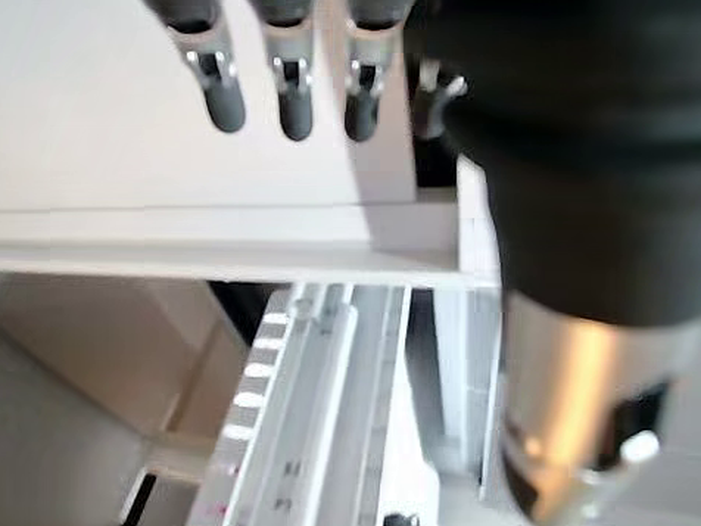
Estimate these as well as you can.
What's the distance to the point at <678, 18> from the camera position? About 4.8 centimetres
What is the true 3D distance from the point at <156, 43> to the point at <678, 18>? About 38.6 centimetres
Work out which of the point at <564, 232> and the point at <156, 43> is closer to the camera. The point at <564, 232>
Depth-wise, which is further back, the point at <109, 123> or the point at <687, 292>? The point at <109, 123>
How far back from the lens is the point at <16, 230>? About 58.0 centimetres
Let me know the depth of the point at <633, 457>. About 9.2 centimetres
